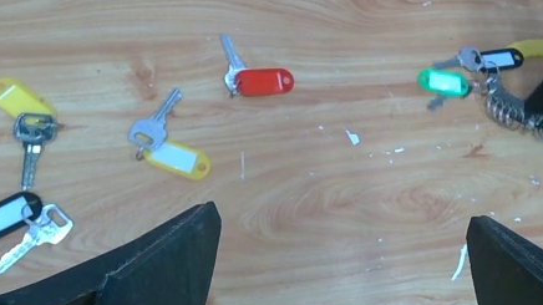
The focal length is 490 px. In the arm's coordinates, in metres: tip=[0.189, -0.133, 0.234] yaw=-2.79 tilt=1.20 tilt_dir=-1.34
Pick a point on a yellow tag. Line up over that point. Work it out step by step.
Yellow tag: pixel (6, 91)
Going straight down, the gripper lands at: (251, 277)
Error right in the image ≈ -0.181 m
Error up in the image ≈ 0.117 m
Image right, in the arm's axes = (cos(yaw), sin(yaw)) = (cos(-2.79), sin(-2.79)) = (-0.939, -0.344)
Image up, in the arm's axes = (-sin(yaw), cos(yaw)) = (0.344, -0.939)
Move = error right × image right + error up × image up = -0.181 × (-0.939, -0.344) + 0.117 × (0.344, -0.939) = (0.210, -0.048) m
Target = tip + move = (0.189, -0.133) + (0.210, -0.048) = (0.399, -0.181) m
Length of the move = √(0.210² + (-0.048)²) = 0.215 m
Lined up before the move (within 0.02 m)? 0.215 ≥ 0.02, so no
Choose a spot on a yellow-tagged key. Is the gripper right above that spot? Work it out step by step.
Yellow-tagged key: pixel (176, 158)
Going straight down, the gripper lands at: (251, 277)
Error right in the image ≈ -0.062 m
Error up in the image ≈ 0.083 m
Image right, in the arm's axes = (cos(yaw), sin(yaw)) = (cos(-2.79), sin(-2.79)) = (-0.939, -0.344)
Image up, in the arm's axes = (-sin(yaw), cos(yaw)) = (0.344, -0.939)
Move = error right × image right + error up × image up = -0.062 × (-0.939, -0.344) + 0.083 × (0.344, -0.939) = (0.087, -0.057) m
Target = tip + move = (0.189, -0.133) + (0.087, -0.057) = (0.276, -0.190) m
Length of the move = √(0.087² + (-0.057)²) = 0.104 m
Lined up (within 0.02 m)? 0.104 ≥ 0.02, so no
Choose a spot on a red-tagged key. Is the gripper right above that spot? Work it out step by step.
Red-tagged key: pixel (253, 81)
Going straight down, the gripper lands at: (251, 277)
Error right in the image ≈ -0.012 m
Error up in the image ≈ 0.151 m
Image right, in the arm's axes = (cos(yaw), sin(yaw)) = (cos(-2.79), sin(-2.79)) = (-0.939, -0.344)
Image up, in the arm's axes = (-sin(yaw), cos(yaw)) = (0.344, -0.939)
Move = error right × image right + error up × image up = -0.012 × (-0.939, -0.344) + 0.151 × (0.344, -0.939) = (0.063, -0.138) m
Target = tip + move = (0.189, -0.133) + (0.063, -0.138) = (0.252, -0.271) m
Length of the move = √(0.063² + (-0.138)²) = 0.152 m
Lined up (within 0.02 m)? 0.152 ≥ 0.02, so no
